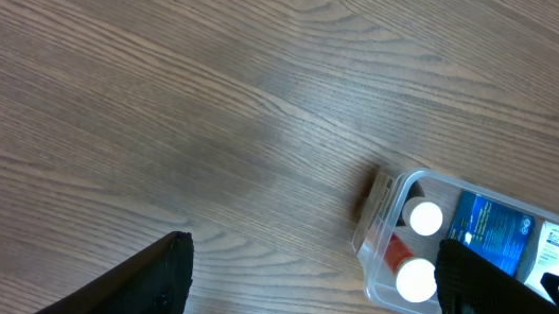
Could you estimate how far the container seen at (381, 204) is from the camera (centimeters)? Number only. 34.2
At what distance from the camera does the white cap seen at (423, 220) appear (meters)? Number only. 0.294
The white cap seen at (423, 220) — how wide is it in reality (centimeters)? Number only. 3.3
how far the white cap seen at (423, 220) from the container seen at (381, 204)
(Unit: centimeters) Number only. 5.5
